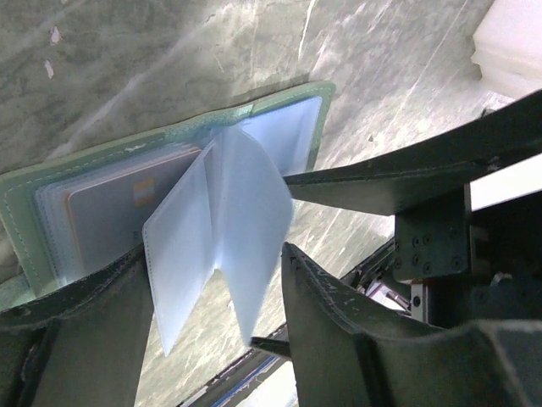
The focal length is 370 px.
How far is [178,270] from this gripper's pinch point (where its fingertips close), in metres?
0.03

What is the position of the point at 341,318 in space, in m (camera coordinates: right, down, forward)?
(0.014, 0.024, 0.076)

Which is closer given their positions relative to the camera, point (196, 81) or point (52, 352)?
point (52, 352)

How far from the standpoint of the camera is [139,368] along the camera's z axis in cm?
11.6

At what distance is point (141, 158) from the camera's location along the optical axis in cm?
12.6

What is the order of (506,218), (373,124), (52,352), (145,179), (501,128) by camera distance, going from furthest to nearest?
(373,124)
(506,218)
(501,128)
(145,179)
(52,352)

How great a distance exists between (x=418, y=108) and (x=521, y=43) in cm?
8.6

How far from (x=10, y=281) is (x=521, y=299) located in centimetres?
18.8

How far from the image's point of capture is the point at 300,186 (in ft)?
0.62

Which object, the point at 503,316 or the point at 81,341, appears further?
the point at 503,316

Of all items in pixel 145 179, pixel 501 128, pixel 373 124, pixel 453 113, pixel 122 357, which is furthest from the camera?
pixel 453 113

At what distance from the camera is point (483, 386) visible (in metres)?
0.04

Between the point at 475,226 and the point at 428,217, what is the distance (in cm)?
2.4

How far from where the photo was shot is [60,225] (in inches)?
4.66

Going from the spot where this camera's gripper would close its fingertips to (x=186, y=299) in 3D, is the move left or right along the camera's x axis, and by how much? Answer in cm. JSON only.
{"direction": "left", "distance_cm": 2.3}

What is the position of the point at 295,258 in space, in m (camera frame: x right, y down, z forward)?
(0.008, 0.018, 0.124)

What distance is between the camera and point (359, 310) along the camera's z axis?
0.08 m

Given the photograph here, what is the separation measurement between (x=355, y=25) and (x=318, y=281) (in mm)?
147

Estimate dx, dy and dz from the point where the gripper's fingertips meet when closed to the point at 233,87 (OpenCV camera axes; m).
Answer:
(0.005, -0.066, 0.003)

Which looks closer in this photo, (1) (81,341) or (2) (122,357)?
(1) (81,341)

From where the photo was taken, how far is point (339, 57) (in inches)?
7.76

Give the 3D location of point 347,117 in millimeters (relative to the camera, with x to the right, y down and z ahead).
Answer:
(49, -56, 242)

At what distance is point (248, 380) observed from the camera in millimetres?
417

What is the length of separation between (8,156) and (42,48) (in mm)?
32

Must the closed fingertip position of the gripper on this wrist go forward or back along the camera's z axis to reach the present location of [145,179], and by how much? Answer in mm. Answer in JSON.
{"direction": "back", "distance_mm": 20}

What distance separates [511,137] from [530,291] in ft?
0.19

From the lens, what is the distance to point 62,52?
9.4 cm
